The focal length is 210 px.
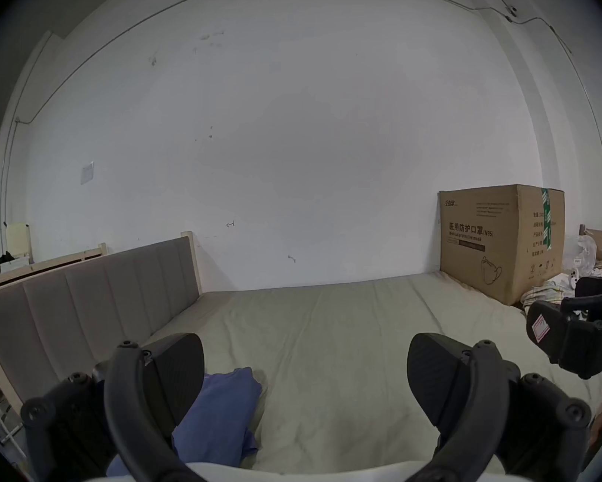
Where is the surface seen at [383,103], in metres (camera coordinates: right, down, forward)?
(0.487, -0.818, 1.024)

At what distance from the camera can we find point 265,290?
1169mm

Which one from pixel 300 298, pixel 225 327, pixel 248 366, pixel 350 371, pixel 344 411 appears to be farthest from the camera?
pixel 300 298

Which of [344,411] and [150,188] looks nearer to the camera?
[344,411]

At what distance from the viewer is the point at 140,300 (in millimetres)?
656

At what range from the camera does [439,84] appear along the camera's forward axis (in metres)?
0.96

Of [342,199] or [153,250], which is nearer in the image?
[153,250]

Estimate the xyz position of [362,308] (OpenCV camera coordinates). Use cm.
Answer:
(25.3, 27.9, 82.2)

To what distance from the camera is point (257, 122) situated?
107.0 cm

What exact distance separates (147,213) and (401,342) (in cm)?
153.7

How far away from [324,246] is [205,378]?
872mm

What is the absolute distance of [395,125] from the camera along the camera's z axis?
3.417 feet

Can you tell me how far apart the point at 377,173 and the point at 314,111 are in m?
0.50

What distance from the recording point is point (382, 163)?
42.57 inches

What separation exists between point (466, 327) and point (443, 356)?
723 millimetres

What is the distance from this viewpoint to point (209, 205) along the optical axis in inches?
45.01

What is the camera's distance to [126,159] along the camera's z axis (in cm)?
111.2

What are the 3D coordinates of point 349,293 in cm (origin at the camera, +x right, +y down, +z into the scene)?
(23.9, 25.9, 100.0)

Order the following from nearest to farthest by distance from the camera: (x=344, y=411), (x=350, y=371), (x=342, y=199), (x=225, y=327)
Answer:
(x=344, y=411) < (x=350, y=371) < (x=225, y=327) < (x=342, y=199)

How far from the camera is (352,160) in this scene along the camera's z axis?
1.09m

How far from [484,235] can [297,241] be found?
3.165ft

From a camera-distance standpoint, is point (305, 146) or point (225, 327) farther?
point (305, 146)

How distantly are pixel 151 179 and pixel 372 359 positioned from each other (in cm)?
152.4
